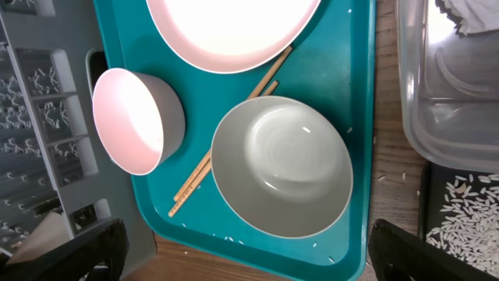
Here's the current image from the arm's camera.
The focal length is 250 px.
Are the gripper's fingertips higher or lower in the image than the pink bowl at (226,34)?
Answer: Lower
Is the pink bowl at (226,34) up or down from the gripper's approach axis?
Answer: Up
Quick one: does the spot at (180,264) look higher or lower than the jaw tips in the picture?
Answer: Lower
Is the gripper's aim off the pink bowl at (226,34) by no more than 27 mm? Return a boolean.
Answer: False
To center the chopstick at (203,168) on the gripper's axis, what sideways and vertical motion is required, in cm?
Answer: Left: 5.2 cm / down: 8.3 cm
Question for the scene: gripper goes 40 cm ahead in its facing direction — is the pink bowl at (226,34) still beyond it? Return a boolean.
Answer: False
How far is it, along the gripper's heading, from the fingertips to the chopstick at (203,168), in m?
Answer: 0.184 m
